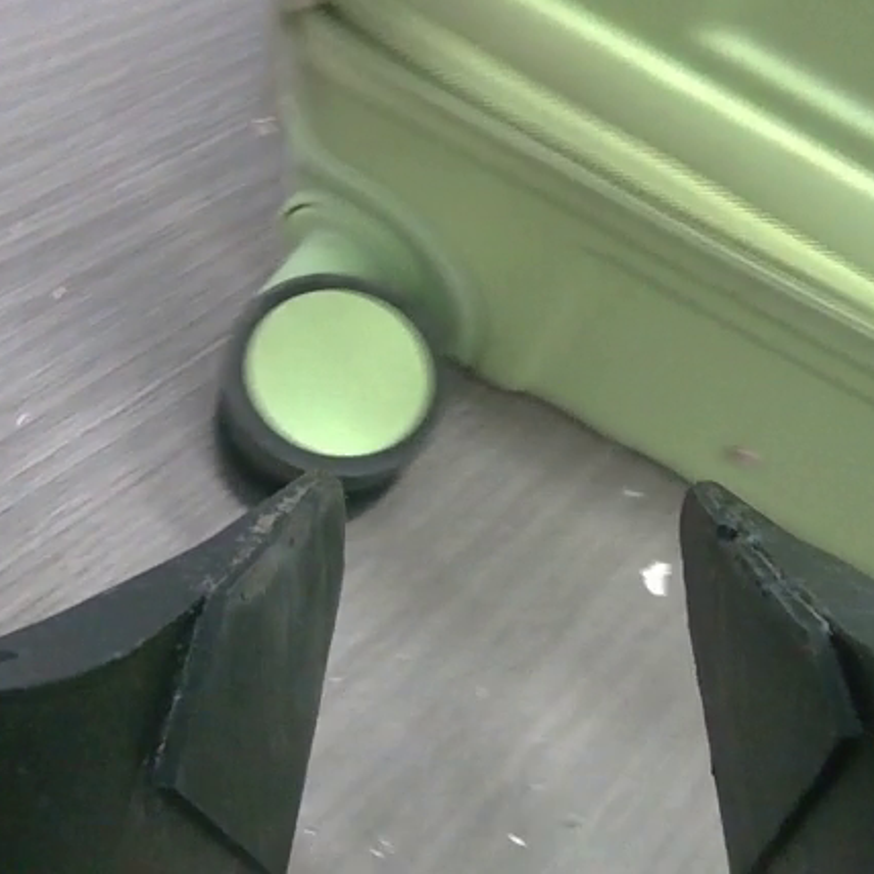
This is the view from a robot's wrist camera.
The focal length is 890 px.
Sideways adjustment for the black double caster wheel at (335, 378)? left: 4.3 centimeters
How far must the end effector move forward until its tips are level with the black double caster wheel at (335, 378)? 5.8 centimeters
